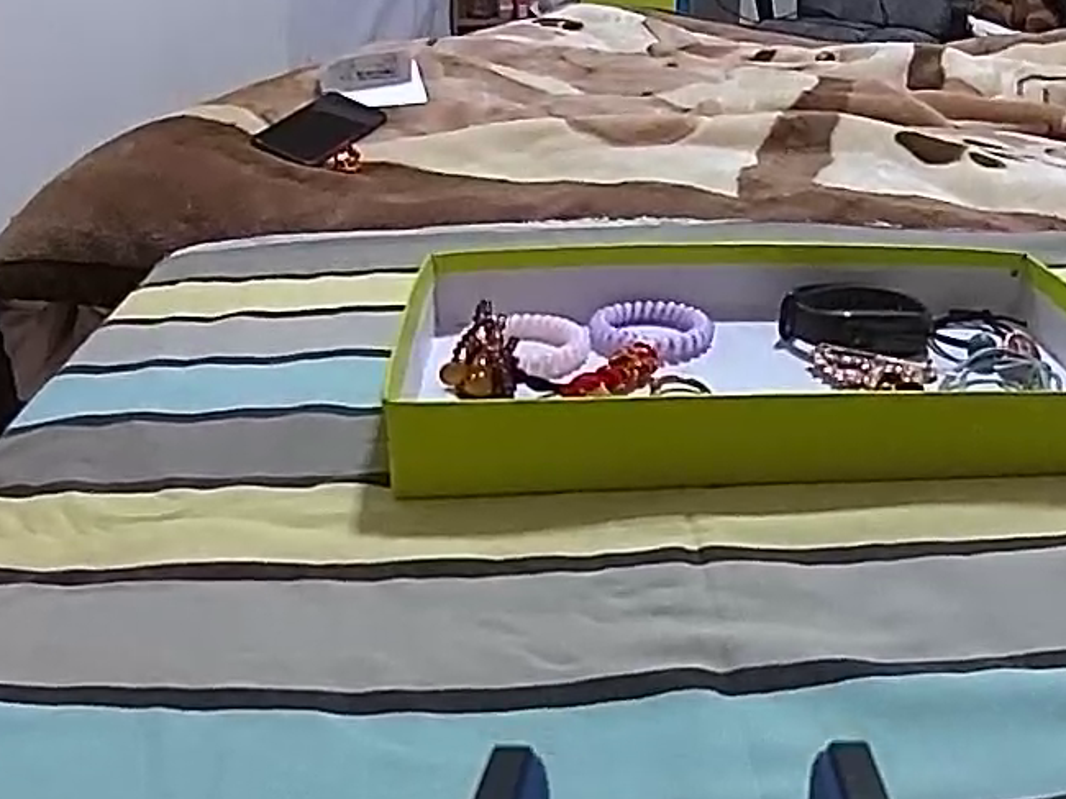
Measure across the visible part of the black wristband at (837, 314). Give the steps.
Real span ≈ 6.4 cm
Edges: (781, 306), (930, 328)
Span in pixels = √((930 − 781)² + (328 − 306)²) = 151 px
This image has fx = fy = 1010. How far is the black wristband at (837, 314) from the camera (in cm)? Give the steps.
Distance = focal length × real span / span in pixels = 1010 × 6.4 / 151 = 42.8 cm
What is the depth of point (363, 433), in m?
0.346
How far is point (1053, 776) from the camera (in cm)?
21.9
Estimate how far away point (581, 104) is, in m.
1.098
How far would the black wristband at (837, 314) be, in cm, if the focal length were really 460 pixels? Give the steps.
Distance = focal length × real span / span in pixels = 460 × 6.4 / 151 = 19.5 cm
